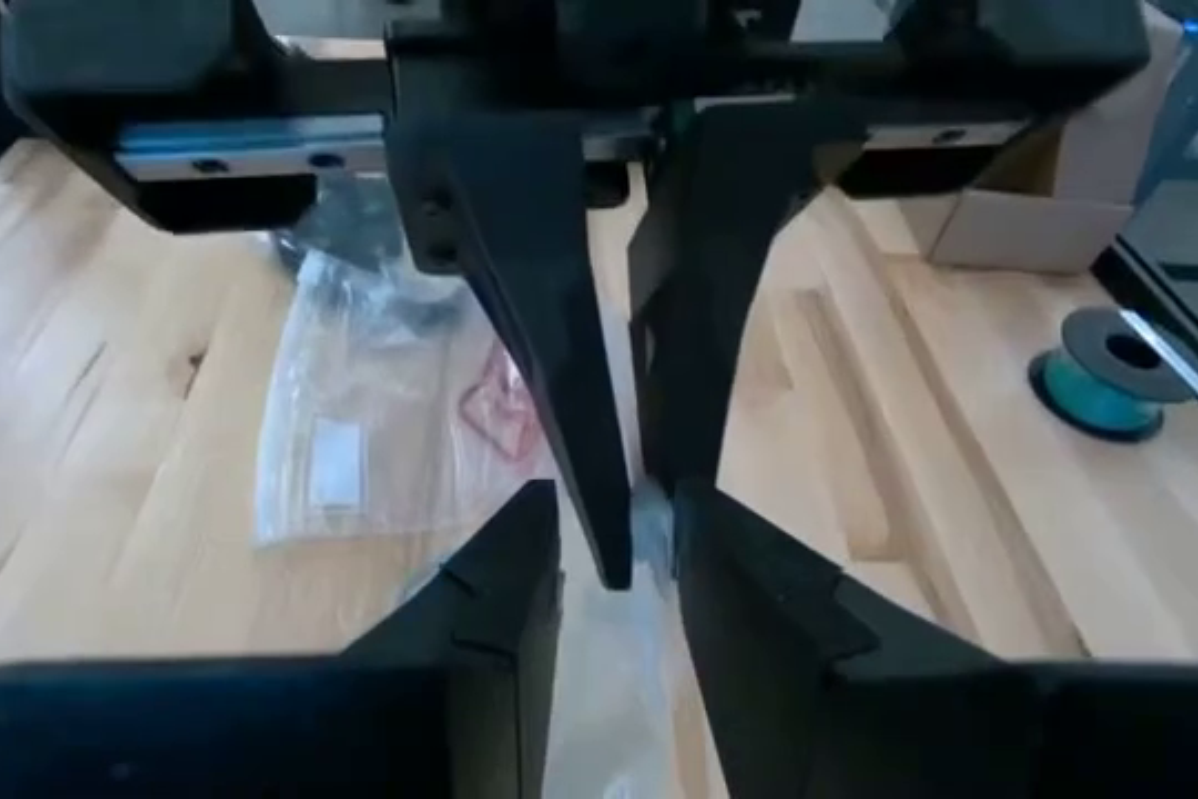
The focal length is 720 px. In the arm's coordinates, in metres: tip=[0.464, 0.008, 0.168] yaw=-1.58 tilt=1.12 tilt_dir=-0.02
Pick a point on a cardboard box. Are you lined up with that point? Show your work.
Cardboard box: pixel (1039, 218)
Going straight down, the gripper lands at: (624, 559)
Gap right in the image ≈ 0.280 m
Gap up in the image ≈ 0.316 m
Image right, in the arm's axes = (cos(yaw), sin(yaw)) = (cos(-1.58), sin(-1.58)) = (-0.009, -1.000)
Image up, in the arm's axes = (-sin(yaw), cos(yaw)) = (1.000, -0.009)
Move = gap right × image right + gap up × image up = 0.280 × (-0.009, -1.000) + 0.316 × (1.000, -0.009) = (0.313, -0.283) m
Goal = tip + move = (0.464, 0.008) + (0.313, -0.283) = (0.777, -0.275) m
Distance to move = √(0.313² + (-0.283)²) = 0.422 m
Lined up (within 0.02 m)? 0.422 ≥ 0.02, so no
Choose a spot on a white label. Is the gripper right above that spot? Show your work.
White label: pixel (333, 478)
Going straight down, the gripper lands at: (624, 559)
Gap right in the image ≈ -0.107 m
Gap up in the image ≈ 0.132 m
Image right, in the arm's axes = (cos(yaw), sin(yaw)) = (cos(-1.58), sin(-1.58)) = (-0.009, -1.000)
Image up, in the arm's axes = (-sin(yaw), cos(yaw)) = (1.000, -0.009)
Move = gap right × image right + gap up × image up = -0.107 × (-0.009, -1.000) + 0.132 × (1.000, -0.009) = (0.133, 0.106) m
Goal = tip + move = (0.464, 0.008) + (0.133, 0.106) = (0.597, 0.114) m
Distance to move = √(0.133² + 0.106²) = 0.170 m
Lined up (within 0.02 m)? 0.170 ≥ 0.02, so no
